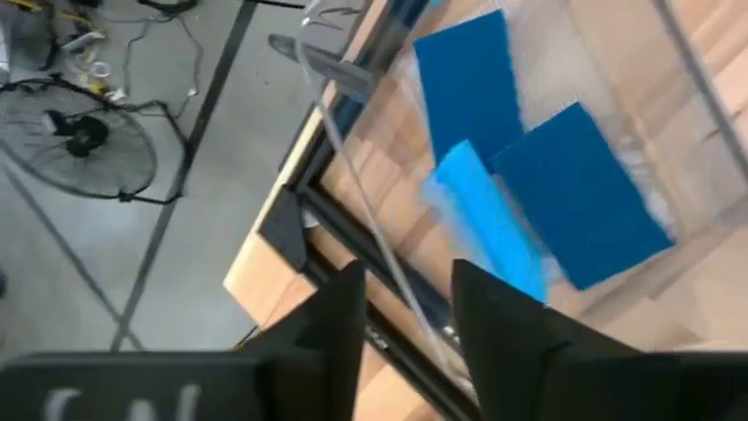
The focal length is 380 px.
How long do you think the blue sponge at column 567, row 180 is? I need it in centimeters. Return JSON. -> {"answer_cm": 10}
